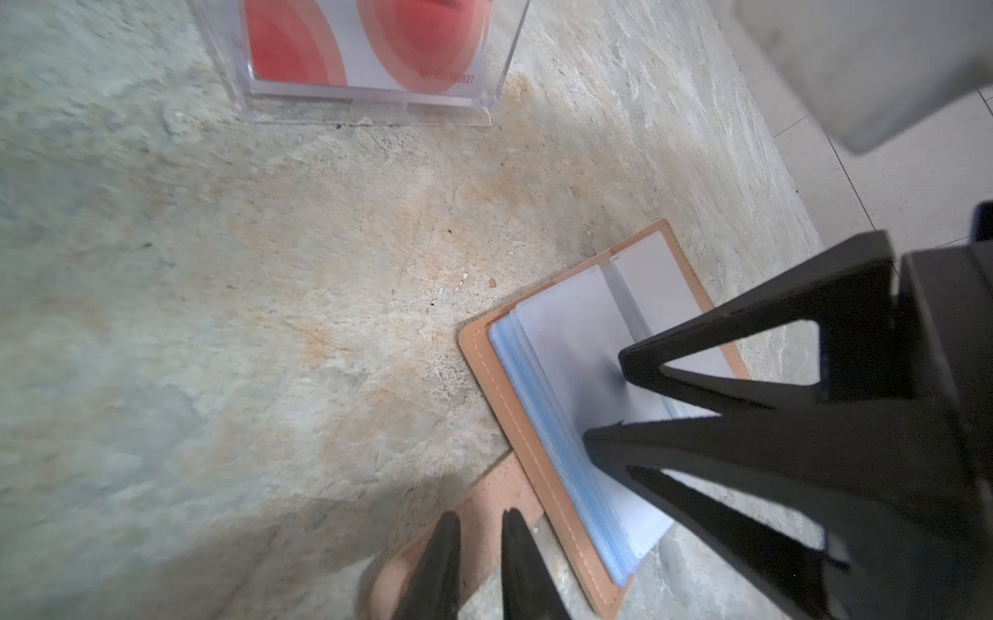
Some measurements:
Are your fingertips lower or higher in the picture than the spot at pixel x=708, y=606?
Higher.

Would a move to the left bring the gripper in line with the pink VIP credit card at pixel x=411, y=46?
Yep.

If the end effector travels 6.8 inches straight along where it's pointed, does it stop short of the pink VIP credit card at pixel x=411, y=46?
Nope.

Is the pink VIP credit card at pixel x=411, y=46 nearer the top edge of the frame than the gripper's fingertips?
Yep.

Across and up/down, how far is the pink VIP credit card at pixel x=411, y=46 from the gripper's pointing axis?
Left 1.0 inches and up 4.6 inches.

